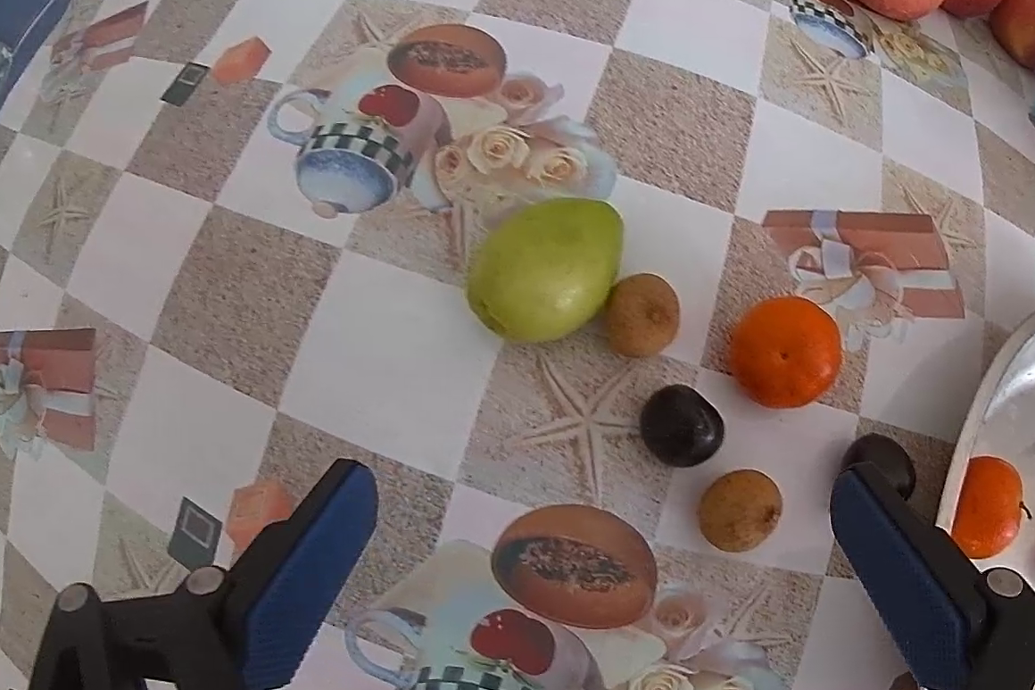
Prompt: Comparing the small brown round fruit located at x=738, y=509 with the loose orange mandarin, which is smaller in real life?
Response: the small brown round fruit

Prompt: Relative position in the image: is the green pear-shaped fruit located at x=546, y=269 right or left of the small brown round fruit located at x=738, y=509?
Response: left

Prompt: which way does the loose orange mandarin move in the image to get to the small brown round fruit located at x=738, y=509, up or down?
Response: down

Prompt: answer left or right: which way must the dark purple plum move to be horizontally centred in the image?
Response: left

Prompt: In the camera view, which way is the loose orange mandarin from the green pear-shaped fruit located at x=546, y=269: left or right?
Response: right

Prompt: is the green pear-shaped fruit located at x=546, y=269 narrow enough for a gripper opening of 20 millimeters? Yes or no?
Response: no

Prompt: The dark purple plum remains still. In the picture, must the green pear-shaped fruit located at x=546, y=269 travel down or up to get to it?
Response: down

